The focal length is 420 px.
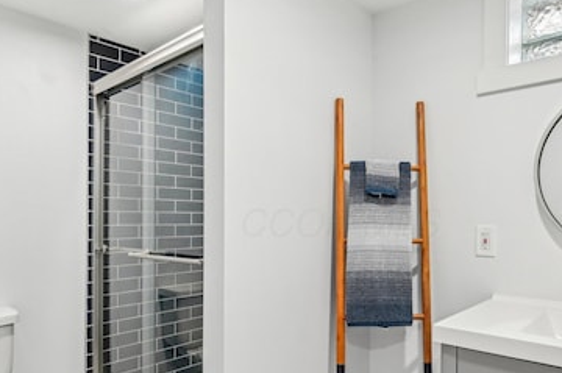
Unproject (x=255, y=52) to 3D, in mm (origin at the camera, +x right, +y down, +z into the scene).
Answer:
(-76, -461, 1546)

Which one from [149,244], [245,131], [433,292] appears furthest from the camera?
[149,244]

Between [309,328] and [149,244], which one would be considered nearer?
[309,328]

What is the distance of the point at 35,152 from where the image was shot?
2286 millimetres

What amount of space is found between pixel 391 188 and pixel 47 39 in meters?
1.86

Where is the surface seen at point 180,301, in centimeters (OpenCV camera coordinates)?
(-46, 55, 203)

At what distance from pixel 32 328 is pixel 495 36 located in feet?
8.25

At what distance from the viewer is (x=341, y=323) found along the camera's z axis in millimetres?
1663

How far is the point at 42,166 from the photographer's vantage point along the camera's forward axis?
2307 millimetres

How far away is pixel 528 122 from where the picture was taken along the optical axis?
5.03 feet

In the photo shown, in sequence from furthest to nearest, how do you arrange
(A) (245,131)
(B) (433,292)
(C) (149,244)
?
(C) (149,244) → (B) (433,292) → (A) (245,131)

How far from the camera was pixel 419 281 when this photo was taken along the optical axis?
182 cm

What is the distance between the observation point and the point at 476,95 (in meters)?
1.69

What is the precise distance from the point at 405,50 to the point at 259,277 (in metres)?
1.24

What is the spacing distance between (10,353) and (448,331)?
6.22 feet

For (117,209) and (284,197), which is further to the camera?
(117,209)

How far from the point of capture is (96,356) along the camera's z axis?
2398 millimetres

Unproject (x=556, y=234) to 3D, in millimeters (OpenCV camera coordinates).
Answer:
(1023, 178, 1429)

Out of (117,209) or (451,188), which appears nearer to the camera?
(451,188)

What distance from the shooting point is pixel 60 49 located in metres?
2.39

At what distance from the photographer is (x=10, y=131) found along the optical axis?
222 centimetres

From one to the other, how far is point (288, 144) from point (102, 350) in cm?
163

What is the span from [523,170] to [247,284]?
113 centimetres
